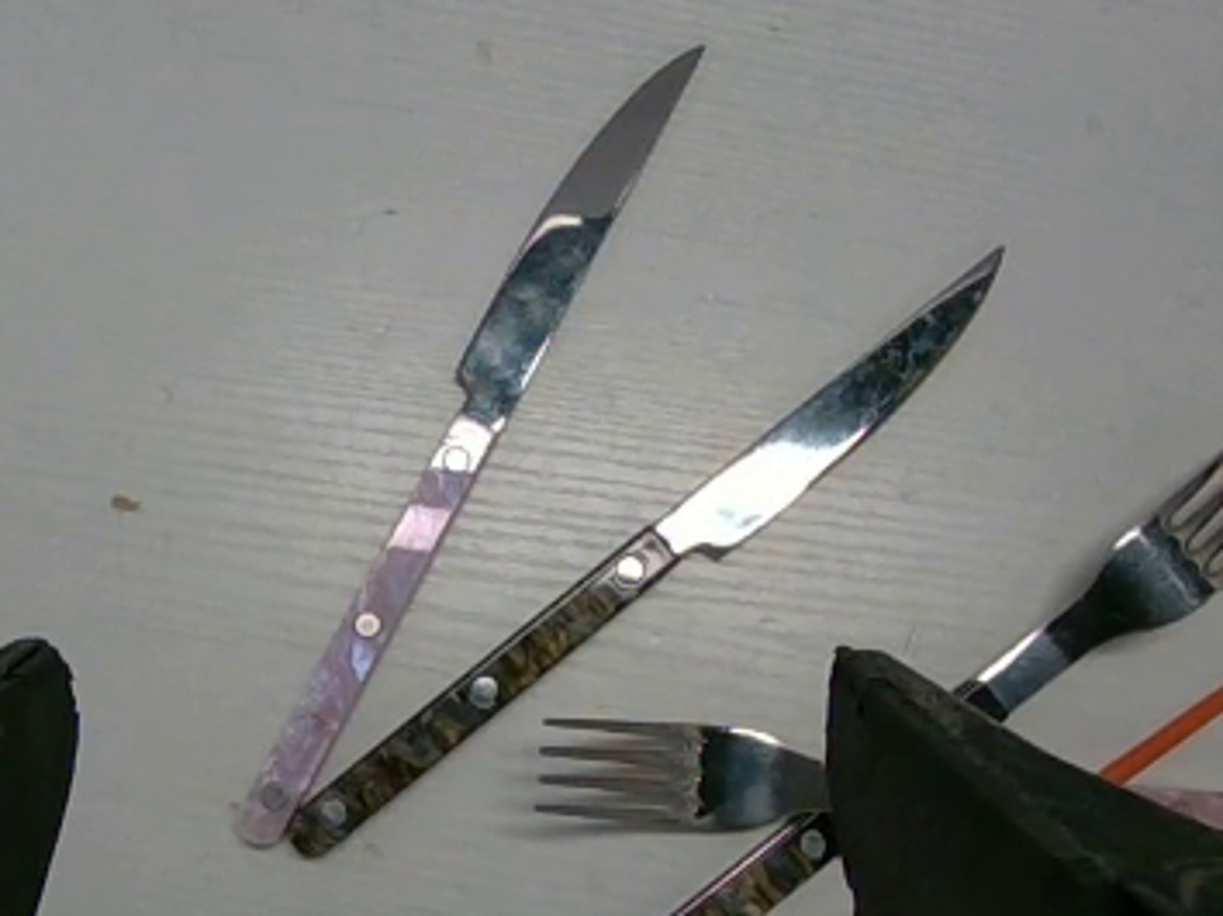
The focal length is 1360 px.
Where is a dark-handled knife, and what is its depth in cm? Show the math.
Pixel: (813, 440)
Edges: (298, 849), (977, 310)
Span in pixels = √((977 - 298)² + (849 - 310)²) = 867 px
True span ≈ 21.9 cm
Depth = focal length × true span / span in pixels = 1360 × 21.9 / 867 = 34.4 cm
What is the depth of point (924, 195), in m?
0.36
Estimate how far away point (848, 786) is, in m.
0.14
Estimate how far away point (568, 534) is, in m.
0.34
